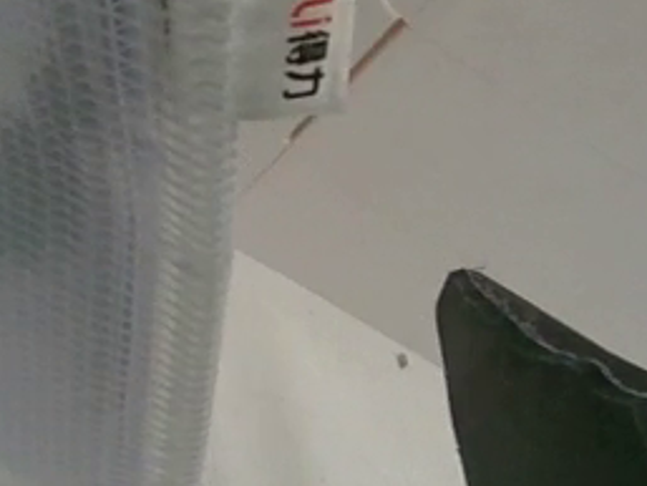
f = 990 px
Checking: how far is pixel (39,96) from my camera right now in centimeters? 12.6 cm.
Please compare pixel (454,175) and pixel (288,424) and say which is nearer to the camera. Pixel (454,175).
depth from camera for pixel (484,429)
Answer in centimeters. 13.3 cm.
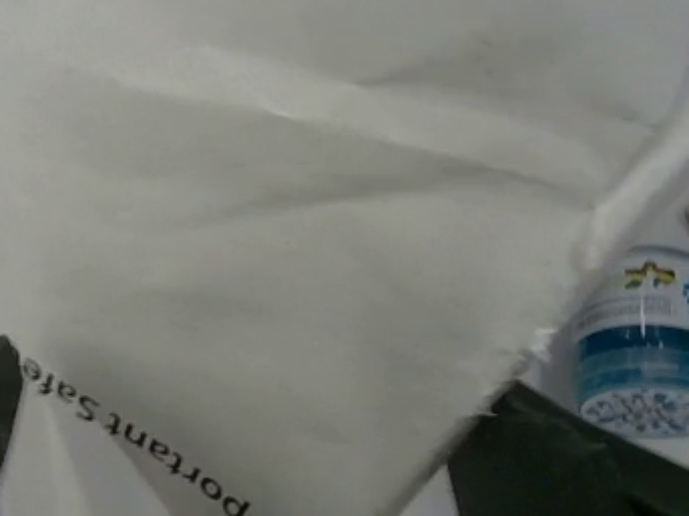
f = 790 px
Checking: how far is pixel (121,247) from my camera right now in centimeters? 13.6 cm.
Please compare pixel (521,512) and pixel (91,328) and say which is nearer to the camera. Pixel (521,512).
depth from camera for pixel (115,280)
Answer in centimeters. 13.8 cm.
